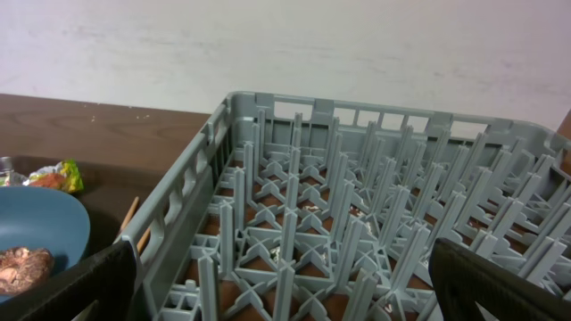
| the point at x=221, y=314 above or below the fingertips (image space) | Below |
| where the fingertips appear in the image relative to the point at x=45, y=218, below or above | Below |
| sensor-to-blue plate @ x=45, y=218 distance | 11 inches |
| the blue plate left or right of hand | Left |
